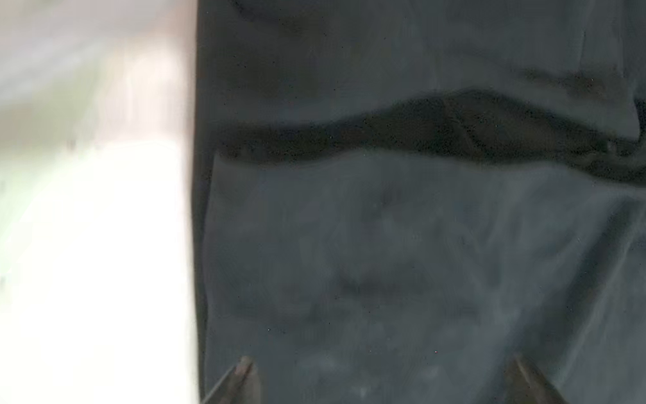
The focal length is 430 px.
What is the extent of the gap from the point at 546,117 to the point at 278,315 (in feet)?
0.453

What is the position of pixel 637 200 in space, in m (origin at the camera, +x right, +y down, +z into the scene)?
(0.169, 0.000, 0.210)

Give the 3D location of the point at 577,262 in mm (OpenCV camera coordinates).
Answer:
(132, 29, 211)

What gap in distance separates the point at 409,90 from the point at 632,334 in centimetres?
21.0

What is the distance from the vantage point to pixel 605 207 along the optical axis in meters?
0.207

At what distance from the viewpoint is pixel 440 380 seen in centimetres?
18.9

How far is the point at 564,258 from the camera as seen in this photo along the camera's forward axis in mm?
207

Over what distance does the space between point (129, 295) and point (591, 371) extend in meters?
0.231

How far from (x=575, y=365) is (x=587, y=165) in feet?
0.332

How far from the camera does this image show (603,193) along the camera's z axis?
0.199 metres

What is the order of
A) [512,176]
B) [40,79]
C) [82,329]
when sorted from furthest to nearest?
[512,176] > [82,329] > [40,79]

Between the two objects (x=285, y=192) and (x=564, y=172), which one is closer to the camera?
(x=285, y=192)

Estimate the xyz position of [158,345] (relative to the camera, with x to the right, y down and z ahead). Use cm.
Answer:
(-5.3, 4.3, 16.3)

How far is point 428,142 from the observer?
0.548 feet

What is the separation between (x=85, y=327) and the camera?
153mm

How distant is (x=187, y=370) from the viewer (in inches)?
6.65

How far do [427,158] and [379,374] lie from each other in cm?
8.2

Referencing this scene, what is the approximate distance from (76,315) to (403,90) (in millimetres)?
127

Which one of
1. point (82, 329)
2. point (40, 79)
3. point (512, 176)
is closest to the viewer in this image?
point (40, 79)

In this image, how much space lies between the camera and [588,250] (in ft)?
0.694

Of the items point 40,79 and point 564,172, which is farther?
point 564,172

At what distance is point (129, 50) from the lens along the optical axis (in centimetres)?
13.8

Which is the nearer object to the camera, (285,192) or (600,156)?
(285,192)
